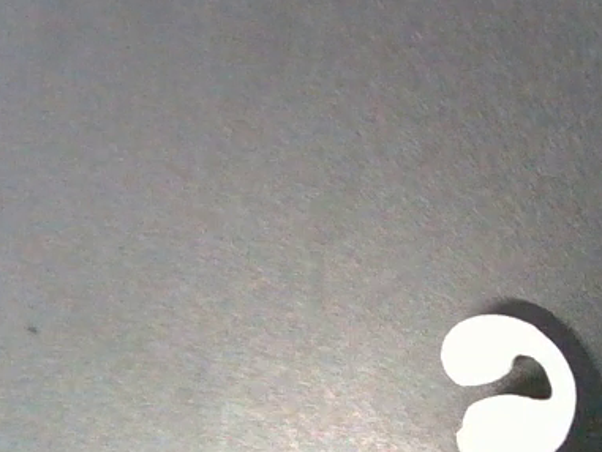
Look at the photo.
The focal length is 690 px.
Input: Could you estimate how far the surface at (490, 421) is from the camera? Report lengths in cm. Answer in JSON.
Output: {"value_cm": 13.1}
Input: Next: depth of the surface at (348, 7) minus depth of the surface at (538, 15). Report lengths in cm. Answer in JSON.
Output: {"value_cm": 2.2}
Input: How far is the surface at (82, 79) from where the picture was taken? Report lengths in cm. Answer in JSON.
Output: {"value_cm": 19.3}
Input: What's the depth to the surface at (18, 399)? Report lengths in cm. Answer in JSON.
Output: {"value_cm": 20.2}
Input: I want to know how far the surface at (588, 429) is from the camera. Report lengths in cm. Answer in JSON.
Output: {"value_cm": 12.3}
Input: What's the range from the camera to the surface at (184, 125)? Report lengths in cm. Answer in JSON.
Output: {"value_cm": 17.4}
